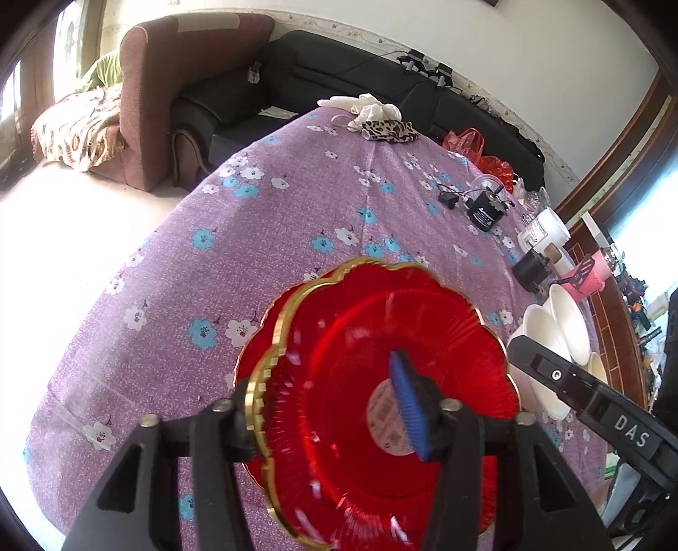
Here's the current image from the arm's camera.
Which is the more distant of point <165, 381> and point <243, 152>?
Point <243, 152>
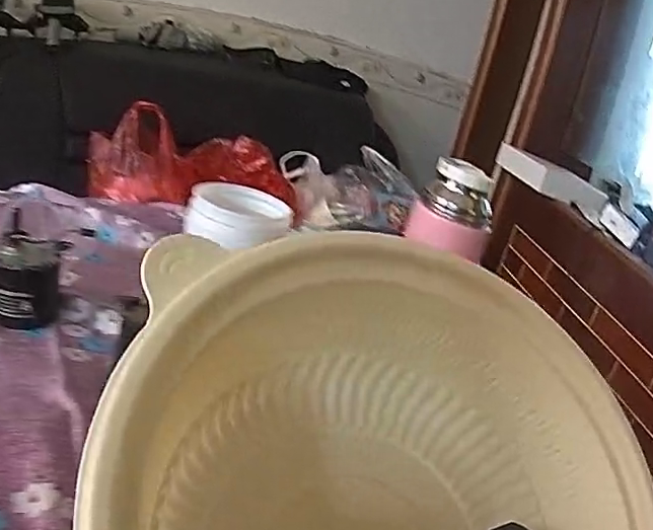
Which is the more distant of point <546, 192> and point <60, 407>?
Point <546, 192>
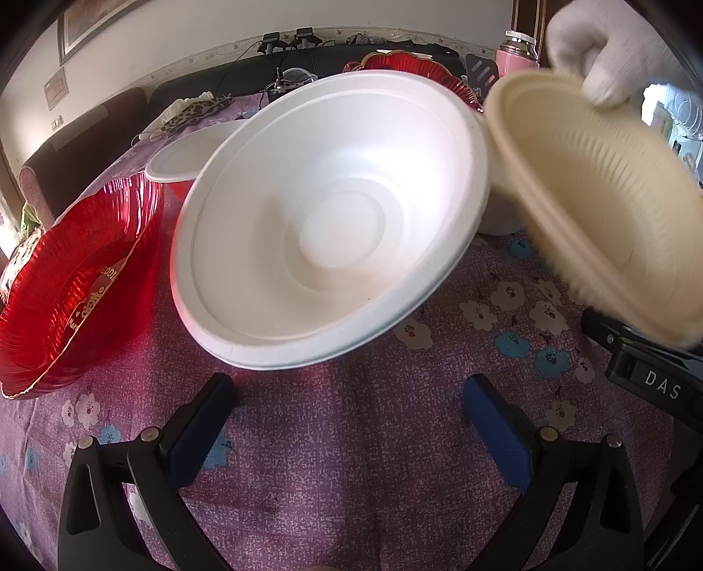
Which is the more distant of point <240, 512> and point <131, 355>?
Point <131, 355>
